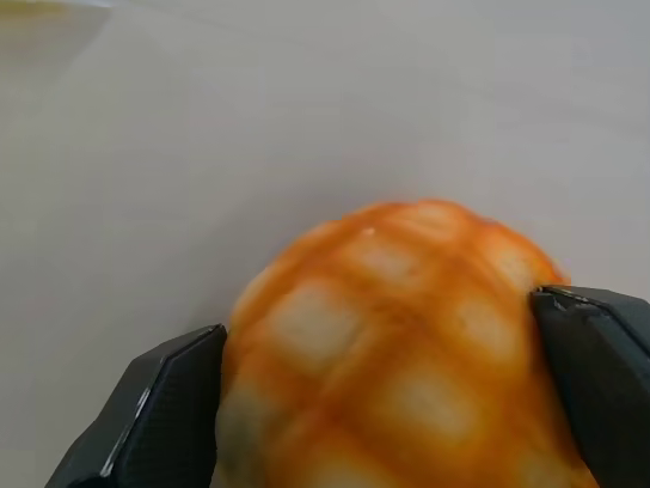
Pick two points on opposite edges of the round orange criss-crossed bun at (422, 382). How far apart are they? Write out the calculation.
True size ≈ 6.0 cm
Opposite edges: (216, 428), (541, 357)
Apparent size = sqrt((541 - 216)^2 + (428 - 357)^2) = 333 px
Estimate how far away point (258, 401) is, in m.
0.08
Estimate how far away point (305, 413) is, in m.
0.07
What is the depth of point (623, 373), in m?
0.07
